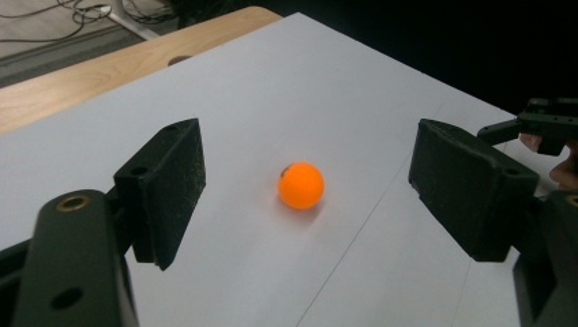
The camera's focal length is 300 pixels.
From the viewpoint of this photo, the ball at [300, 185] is 24.0 centimeters away.
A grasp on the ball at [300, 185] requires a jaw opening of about 4.0 centimeters.
